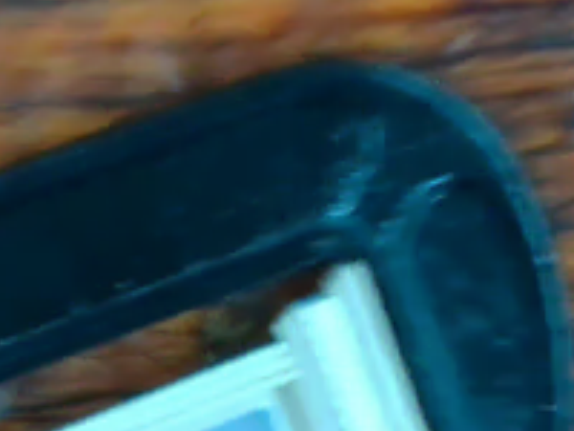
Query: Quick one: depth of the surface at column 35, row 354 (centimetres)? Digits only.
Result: 29.8
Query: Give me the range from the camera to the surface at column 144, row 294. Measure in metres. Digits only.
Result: 0.299
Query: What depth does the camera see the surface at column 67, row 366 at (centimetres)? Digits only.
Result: 31.5
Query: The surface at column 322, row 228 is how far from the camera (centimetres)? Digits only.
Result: 30.0
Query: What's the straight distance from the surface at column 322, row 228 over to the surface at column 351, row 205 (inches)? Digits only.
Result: 0.3
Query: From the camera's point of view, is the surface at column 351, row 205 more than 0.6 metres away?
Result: No.
